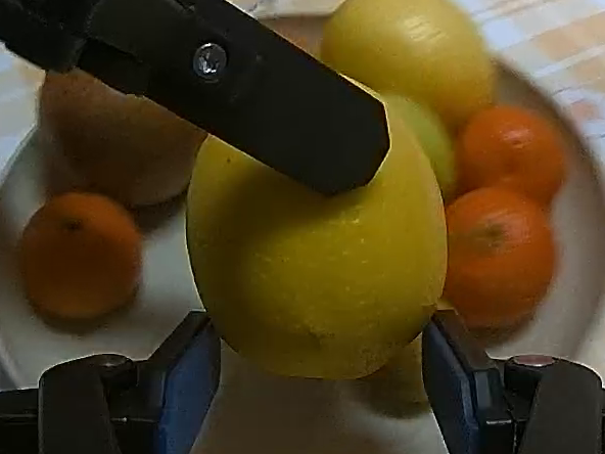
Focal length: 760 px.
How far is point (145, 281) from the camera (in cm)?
23.5
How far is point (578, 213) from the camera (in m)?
0.23
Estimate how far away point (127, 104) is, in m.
0.22
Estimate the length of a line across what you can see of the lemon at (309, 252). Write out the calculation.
Real size ≈ 4.6 cm
Edge pixels: (193, 276), (444, 226)
Size in pixels = sqrt((444 - 193)^2 + (276 - 226)^2) = 256 px
